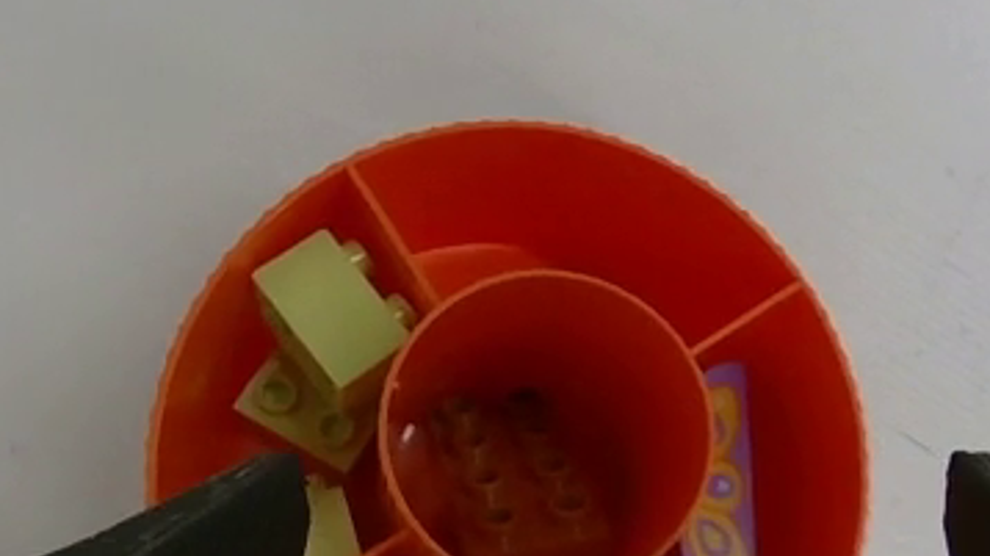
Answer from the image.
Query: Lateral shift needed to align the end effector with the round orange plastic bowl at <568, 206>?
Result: It's 0.7 in to the left.
